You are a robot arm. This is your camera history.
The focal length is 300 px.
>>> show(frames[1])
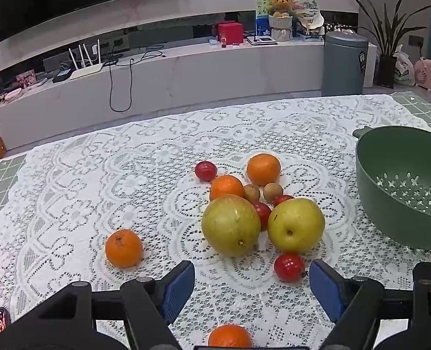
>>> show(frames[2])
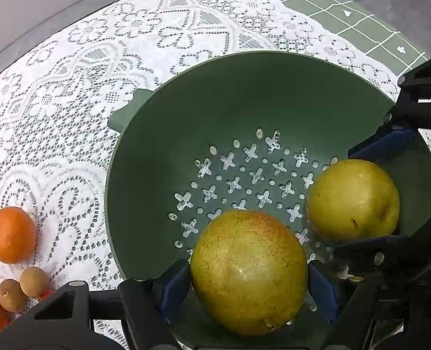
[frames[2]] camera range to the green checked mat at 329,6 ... 14 in
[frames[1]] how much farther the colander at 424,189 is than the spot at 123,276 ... 2 in
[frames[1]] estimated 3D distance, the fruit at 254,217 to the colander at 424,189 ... 11 in
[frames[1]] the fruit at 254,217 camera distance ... 12 in
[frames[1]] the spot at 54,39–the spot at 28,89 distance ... 14 in
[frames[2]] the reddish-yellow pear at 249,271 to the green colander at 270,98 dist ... 6 in
